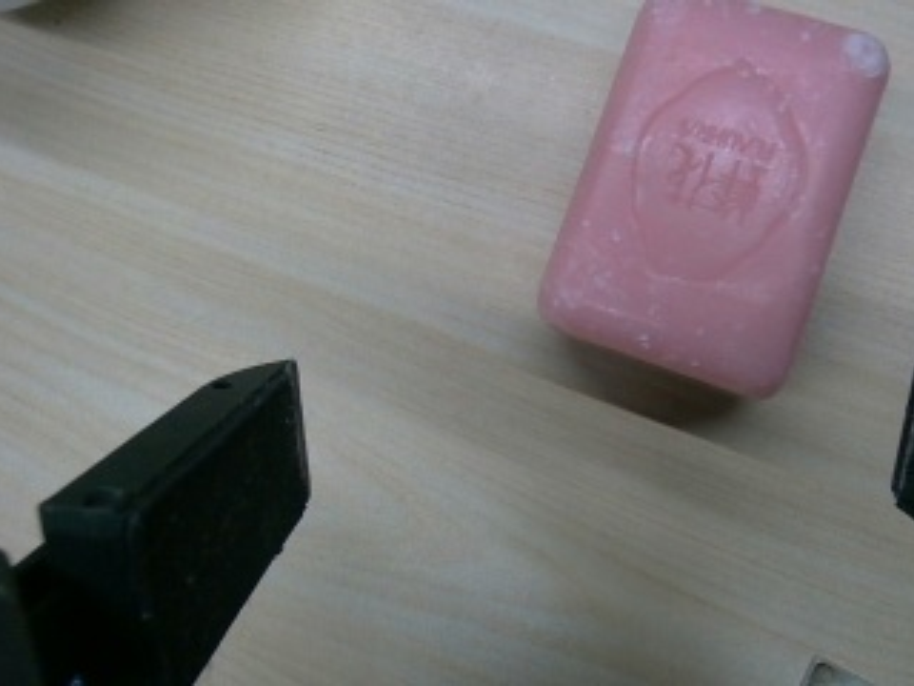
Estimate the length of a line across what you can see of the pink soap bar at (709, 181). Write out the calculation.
Real size ≈ 4.9 cm
Opposite edges: (595, 141), (834, 225)
Size in the image = √((834 − 595)² + (225 − 141)²) = 253 px
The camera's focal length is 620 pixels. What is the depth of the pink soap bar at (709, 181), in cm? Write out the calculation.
Depth = focal length × real size / size in the image = 620 × 4.9 / 253 = 12.0 cm
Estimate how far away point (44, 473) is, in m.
0.169
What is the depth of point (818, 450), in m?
0.142
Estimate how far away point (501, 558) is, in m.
0.150
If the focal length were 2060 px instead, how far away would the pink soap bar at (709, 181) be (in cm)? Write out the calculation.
Depth = focal length × real size / size in the image = 2060 × 4.9 / 253 = 39.9 cm
